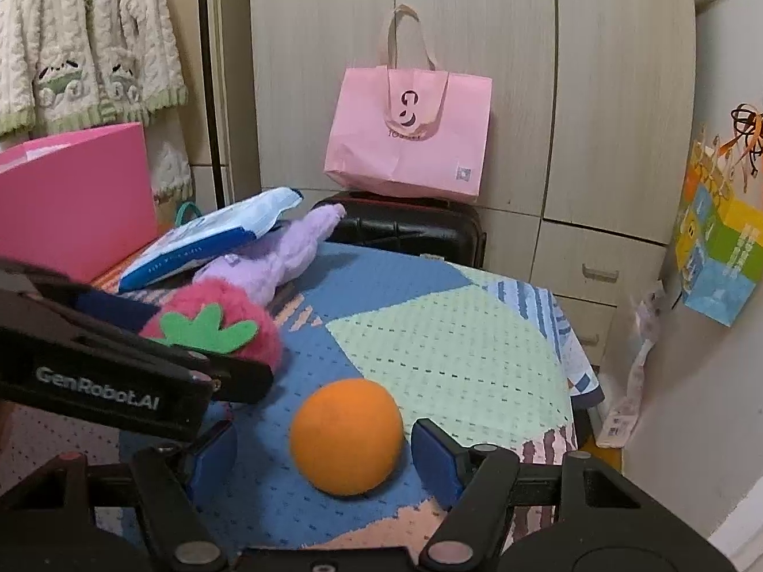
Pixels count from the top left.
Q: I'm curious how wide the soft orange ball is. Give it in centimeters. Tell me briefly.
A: Probably around 4.0 centimetres.
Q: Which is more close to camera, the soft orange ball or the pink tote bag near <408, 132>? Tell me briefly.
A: Should be the soft orange ball.
